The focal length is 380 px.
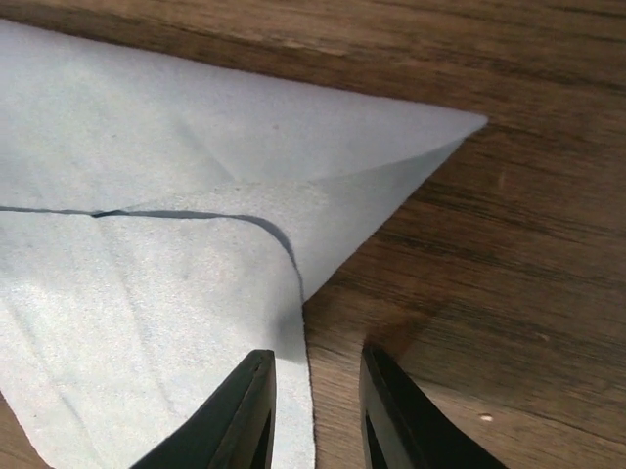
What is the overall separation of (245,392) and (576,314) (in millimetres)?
67

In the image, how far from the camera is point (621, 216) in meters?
0.065

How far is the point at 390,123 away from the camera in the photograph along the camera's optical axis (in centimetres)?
6.8

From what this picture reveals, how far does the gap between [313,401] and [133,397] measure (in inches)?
2.74

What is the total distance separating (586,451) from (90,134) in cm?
13.8

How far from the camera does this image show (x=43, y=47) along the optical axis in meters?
0.081

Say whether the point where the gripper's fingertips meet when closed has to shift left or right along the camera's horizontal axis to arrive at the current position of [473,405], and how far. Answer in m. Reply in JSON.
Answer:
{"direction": "right", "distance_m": 0.038}

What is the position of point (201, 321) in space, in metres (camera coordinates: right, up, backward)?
(-0.031, -0.025, -0.107)

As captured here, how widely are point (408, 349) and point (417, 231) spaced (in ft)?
0.102

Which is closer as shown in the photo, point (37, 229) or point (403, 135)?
point (403, 135)

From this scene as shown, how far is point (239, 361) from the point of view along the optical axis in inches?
4.31

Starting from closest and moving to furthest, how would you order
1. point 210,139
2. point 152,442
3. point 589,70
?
point 589,70, point 210,139, point 152,442

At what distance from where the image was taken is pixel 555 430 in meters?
0.089

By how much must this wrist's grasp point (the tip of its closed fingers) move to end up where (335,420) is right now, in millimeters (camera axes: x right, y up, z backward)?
(5, -19, -14)

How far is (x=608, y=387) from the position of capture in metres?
0.080

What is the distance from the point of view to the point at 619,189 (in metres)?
0.063

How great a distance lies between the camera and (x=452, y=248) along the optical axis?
0.076 m

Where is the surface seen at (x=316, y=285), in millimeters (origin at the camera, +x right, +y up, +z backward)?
(1, -12, -90)

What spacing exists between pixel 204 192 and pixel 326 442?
83mm

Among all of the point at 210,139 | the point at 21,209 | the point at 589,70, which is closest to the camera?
the point at 589,70

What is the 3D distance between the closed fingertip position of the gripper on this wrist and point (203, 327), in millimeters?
35

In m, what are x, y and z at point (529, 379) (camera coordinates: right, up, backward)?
(0.049, -0.033, -0.085)

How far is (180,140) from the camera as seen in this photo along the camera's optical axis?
0.081 meters

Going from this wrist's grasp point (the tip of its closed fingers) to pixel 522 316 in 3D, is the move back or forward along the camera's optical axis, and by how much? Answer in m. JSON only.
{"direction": "back", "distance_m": 0.017}

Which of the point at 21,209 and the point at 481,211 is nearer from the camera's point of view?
the point at 481,211

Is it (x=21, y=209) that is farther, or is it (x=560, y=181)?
(x=21, y=209)

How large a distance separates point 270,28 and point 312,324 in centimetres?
6.6
